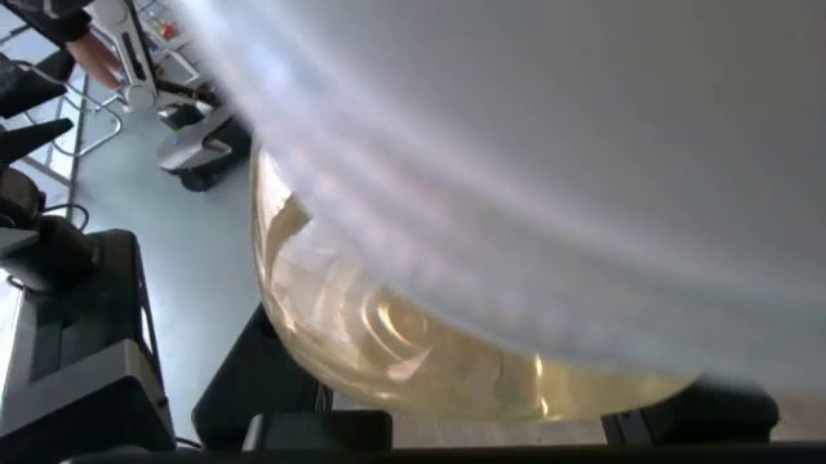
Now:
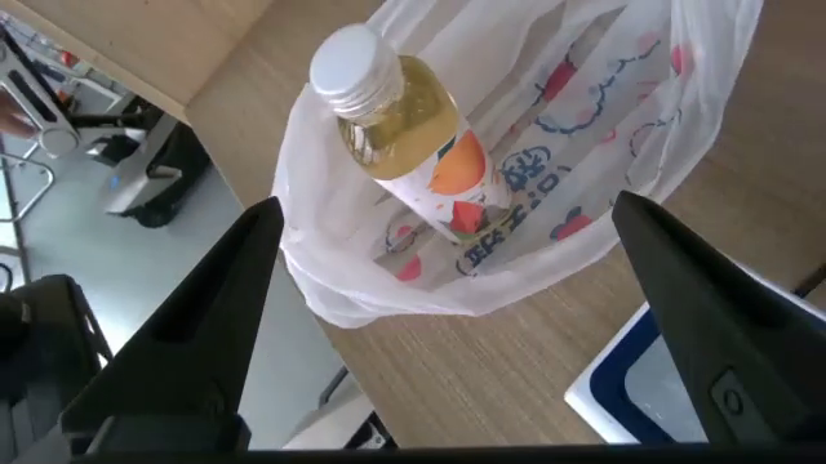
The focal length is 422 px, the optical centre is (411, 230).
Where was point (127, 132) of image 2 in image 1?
[197, 104]
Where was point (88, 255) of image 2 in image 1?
[128, 201]
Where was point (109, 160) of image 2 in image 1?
[173, 124]
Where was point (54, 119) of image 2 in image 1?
[144, 77]
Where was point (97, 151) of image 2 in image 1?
[167, 114]
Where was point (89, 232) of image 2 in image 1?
[136, 181]
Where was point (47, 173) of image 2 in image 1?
[116, 123]
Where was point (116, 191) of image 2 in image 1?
[172, 150]
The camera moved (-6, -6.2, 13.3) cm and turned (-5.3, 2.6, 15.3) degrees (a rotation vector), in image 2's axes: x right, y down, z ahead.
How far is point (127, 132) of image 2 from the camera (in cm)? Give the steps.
Same point in image 1: (197, 104)
Lens distortion: small
With the camera's turn undone = (197, 104) rotated by (5.3, -2.6, -15.3) degrees = (134, 124)
Disparity in y = 124 - 132 = -8 px, too small to triangulate
Depth ≈ 170.9 cm
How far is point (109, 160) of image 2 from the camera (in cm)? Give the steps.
Same point in image 1: (173, 124)
Lens distortion: small
With the camera's turn undone = (173, 124) rotated by (5.3, -2.6, -15.3) degrees = (116, 152)
Disparity in y = 152 - 160 = -8 px, too small to triangulate
Depth ≈ 180.9 cm
